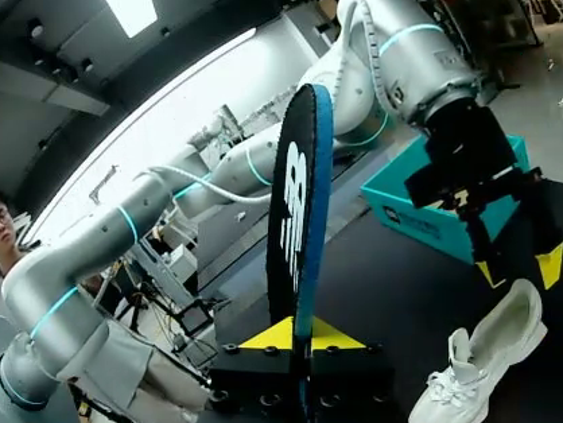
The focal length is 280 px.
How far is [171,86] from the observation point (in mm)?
4103

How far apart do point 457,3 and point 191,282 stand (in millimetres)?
4275

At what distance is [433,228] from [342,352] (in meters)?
0.560

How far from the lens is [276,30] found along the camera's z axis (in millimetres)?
4327

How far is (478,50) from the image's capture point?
231.8cm

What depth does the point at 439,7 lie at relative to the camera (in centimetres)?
211.4

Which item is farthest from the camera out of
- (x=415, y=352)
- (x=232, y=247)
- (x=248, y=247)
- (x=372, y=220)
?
(x=232, y=247)

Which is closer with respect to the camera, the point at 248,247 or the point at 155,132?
the point at 248,247

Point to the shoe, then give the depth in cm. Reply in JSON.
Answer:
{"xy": [478, 375], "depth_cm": 24.3}

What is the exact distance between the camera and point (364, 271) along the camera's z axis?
2.335 feet

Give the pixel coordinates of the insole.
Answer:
(295, 206)

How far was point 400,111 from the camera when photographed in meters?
0.262

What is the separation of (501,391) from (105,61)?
16.183ft

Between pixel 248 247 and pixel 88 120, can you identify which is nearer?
pixel 248 247

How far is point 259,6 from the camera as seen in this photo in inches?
161.52

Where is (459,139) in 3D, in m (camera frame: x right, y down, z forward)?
(0.158, -0.066, 0.211)

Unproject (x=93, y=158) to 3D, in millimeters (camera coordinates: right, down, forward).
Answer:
(-3267, -914, 4062)

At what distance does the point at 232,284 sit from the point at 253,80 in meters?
4.033

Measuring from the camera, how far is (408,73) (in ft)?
0.761
